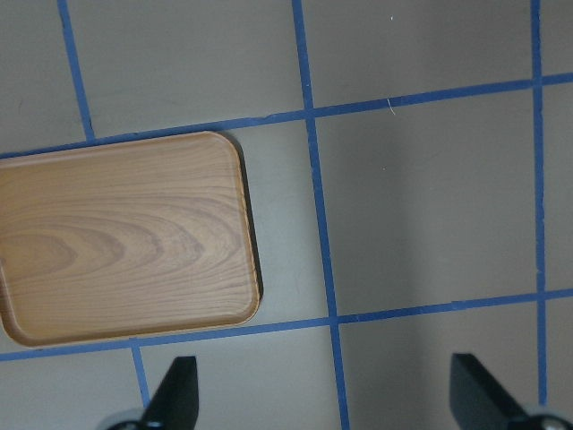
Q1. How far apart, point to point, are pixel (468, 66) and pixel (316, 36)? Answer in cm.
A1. around 16.3 cm

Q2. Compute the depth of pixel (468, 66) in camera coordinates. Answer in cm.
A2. around 43.4 cm

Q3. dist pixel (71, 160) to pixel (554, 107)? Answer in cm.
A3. around 52.9 cm

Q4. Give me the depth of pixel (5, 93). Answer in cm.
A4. around 44.9 cm

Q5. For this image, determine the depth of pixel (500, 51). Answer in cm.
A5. around 43.1 cm

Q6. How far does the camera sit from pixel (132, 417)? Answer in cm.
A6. around 52.0 cm

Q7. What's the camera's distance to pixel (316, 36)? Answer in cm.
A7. around 43.1 cm

